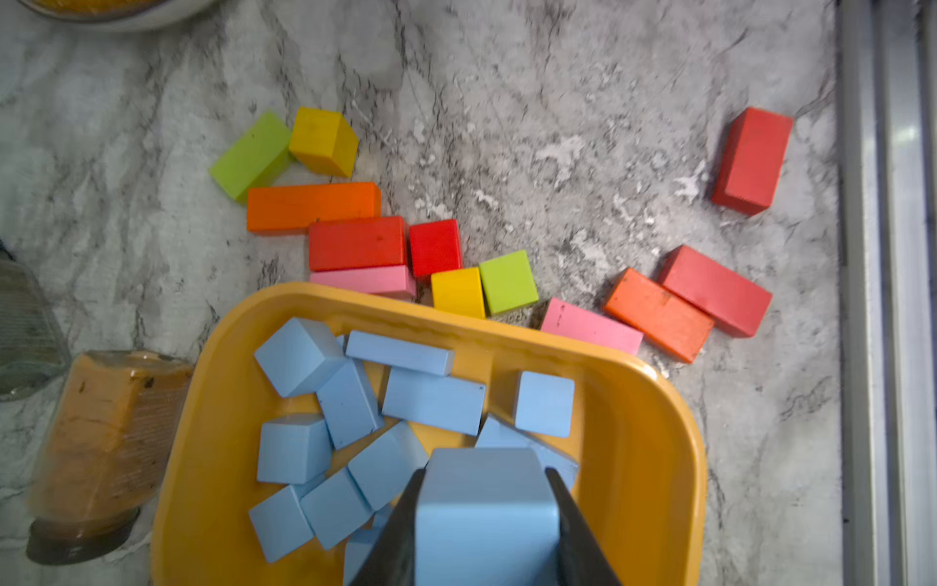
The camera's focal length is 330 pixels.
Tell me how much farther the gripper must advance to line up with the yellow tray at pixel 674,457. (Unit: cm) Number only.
4.4
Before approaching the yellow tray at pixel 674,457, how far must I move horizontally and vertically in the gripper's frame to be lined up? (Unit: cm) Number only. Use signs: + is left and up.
-9.2, -4.4
